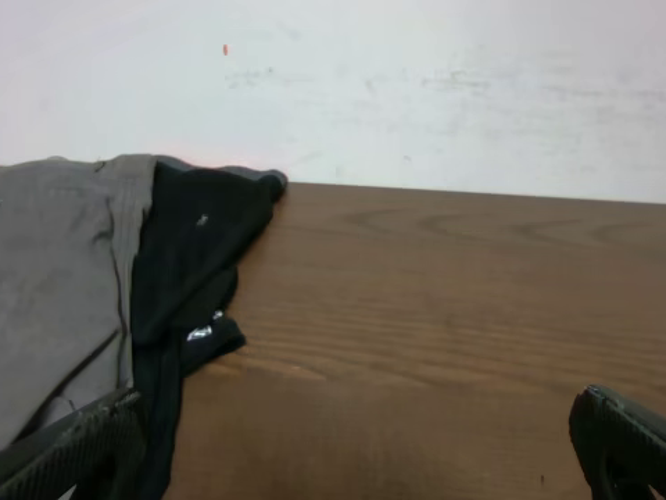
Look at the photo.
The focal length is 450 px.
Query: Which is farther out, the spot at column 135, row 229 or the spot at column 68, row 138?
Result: The spot at column 68, row 138
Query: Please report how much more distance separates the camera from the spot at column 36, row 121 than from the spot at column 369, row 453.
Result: 34.3 cm
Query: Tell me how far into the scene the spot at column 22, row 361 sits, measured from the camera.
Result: 28.7 cm
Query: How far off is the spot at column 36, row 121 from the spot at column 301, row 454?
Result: 58.3 cm
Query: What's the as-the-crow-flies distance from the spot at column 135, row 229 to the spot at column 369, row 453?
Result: 28.7 cm
